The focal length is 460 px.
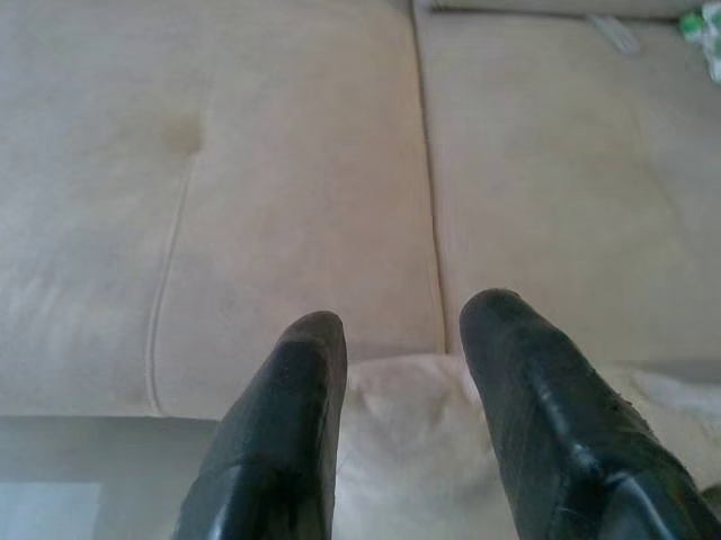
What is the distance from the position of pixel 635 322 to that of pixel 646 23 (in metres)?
0.61

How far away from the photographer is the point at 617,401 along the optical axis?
0.205ft

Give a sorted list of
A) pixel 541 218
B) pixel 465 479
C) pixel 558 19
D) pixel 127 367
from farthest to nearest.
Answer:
pixel 558 19 > pixel 541 218 > pixel 127 367 > pixel 465 479

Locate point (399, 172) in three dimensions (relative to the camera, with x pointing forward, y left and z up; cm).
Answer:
(55.7, -4.1, 11.8)

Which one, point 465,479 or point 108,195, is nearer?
point 465,479

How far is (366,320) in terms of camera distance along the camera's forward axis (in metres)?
0.44

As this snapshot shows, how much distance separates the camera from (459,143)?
60.4 cm

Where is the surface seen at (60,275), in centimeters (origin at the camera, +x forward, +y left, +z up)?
(43.7, 29.7, -0.6)

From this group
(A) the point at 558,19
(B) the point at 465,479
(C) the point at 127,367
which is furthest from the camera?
(A) the point at 558,19

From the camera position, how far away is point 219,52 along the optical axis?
0.64m

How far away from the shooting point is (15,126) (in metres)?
0.53

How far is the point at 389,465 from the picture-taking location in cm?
24.5

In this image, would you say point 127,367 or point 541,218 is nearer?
point 127,367

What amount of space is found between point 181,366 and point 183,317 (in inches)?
1.77

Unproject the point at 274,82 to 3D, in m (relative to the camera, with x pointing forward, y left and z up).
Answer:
(0.615, 0.124, 0.254)

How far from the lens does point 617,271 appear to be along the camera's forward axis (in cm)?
49.3

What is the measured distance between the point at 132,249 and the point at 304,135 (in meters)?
0.24

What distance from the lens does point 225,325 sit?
428mm

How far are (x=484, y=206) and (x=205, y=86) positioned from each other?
39.8 centimetres

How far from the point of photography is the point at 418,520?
0.895 feet

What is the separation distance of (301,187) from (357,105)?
0.17 meters

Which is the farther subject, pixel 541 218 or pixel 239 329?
pixel 541 218

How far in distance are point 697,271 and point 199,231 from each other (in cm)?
54.3
